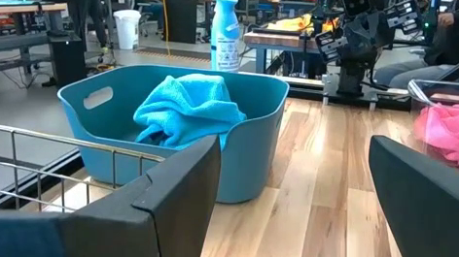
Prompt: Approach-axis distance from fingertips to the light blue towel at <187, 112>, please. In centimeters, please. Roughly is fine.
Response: 27 centimeters ahead.

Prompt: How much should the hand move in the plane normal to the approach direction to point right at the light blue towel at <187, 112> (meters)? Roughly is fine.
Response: Move the gripper 0.12 meters left and 0.10 meters down.

